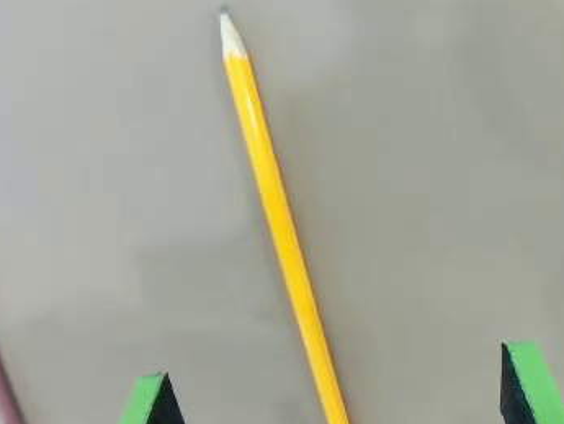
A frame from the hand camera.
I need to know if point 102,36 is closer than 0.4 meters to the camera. Yes
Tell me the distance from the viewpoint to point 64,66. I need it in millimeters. 195 millimeters
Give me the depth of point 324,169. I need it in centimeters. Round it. 19 centimeters
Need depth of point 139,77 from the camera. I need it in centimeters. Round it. 19 centimeters
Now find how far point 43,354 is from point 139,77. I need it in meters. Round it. 0.13 meters
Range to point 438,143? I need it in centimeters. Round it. 18 centimeters
